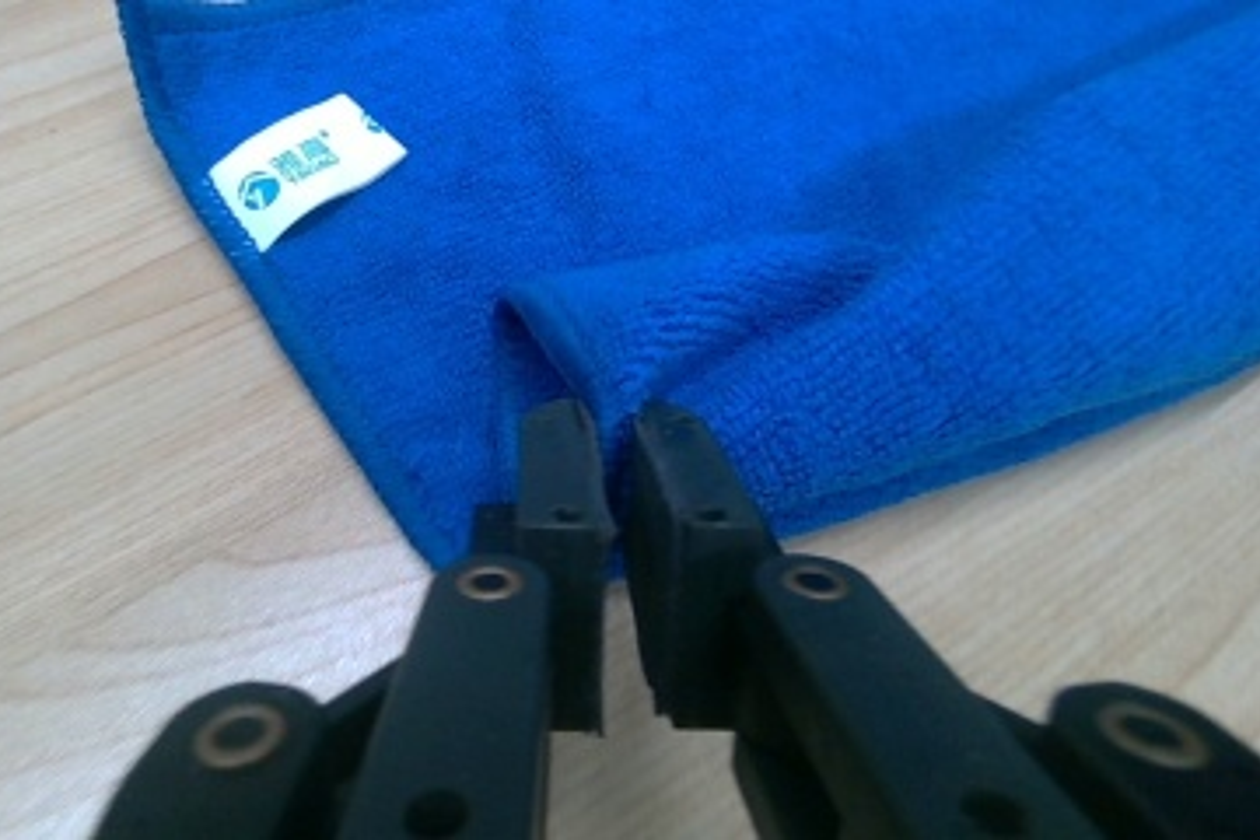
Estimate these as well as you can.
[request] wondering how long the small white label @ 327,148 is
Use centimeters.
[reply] I make the small white label @ 327,148 about 3.4 centimeters.
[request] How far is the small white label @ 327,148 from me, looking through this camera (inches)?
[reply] Somewhere near 5.9 inches.
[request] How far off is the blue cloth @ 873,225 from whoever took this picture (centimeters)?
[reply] The blue cloth @ 873,225 sits about 14.1 centimeters away.
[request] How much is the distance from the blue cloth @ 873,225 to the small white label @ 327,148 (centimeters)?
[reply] I get 10.6 centimeters.
